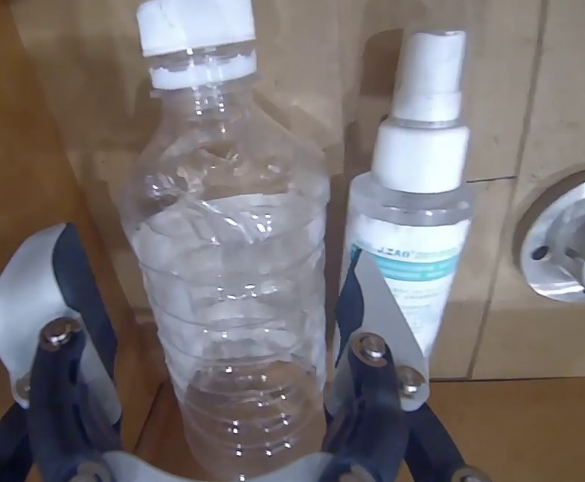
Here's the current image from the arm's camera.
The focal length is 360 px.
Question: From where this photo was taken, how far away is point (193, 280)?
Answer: About 94 millimetres from the camera.

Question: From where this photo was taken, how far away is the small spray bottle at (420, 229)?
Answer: About 121 millimetres from the camera.

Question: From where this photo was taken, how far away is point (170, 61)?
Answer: About 87 millimetres from the camera.

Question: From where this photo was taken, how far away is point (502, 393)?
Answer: About 192 millimetres from the camera.

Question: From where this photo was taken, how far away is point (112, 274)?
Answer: About 163 millimetres from the camera.

